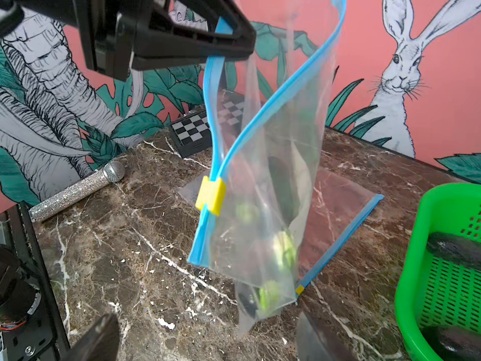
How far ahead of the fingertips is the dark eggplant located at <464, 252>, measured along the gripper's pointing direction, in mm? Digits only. 208
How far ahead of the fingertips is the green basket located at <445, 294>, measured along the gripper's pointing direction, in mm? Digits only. 183
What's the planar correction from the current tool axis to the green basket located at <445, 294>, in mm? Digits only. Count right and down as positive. [338, 193]
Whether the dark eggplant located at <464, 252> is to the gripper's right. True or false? true
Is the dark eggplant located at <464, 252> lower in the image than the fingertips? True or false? false
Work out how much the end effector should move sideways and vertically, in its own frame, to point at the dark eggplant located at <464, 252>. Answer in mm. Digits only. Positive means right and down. [366, 144]
